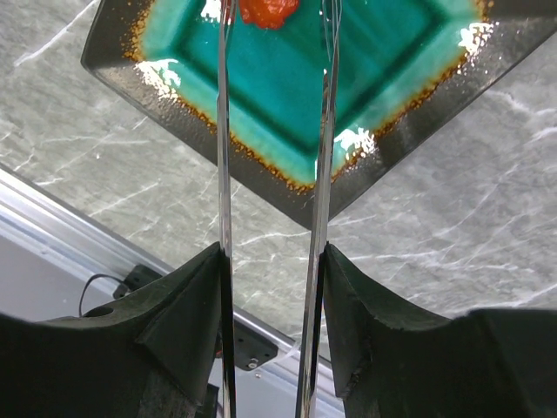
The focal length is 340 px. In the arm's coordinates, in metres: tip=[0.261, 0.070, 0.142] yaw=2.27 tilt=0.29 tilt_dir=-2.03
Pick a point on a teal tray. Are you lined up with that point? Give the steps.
Teal tray: pixel (287, 88)
Going straight down, the gripper lands at: (299, 137)
Gap right in the picture ≈ -0.009 m
Gap up in the picture ≈ 0.035 m
Picture right, in the arm's axes = (cos(yaw), sin(yaw)) = (cos(2.27), sin(2.27)) = (-0.644, 0.765)
Picture up, in the arm's axes = (-sin(yaw), cos(yaw)) = (-0.765, -0.644)
Move = gap right × picture right + gap up × picture up = -0.009 × (-0.644, 0.765) + 0.035 × (-0.765, -0.644) = (-0.021, -0.029) m
Goal = tip + move = (0.261, 0.070) + (-0.021, -0.029) = (0.240, 0.041) m
Distance to move = √((-0.021)² + (-0.029)²) = 0.036 m
Lined up (within 0.02 m)? 0.036 ≥ 0.02, so no
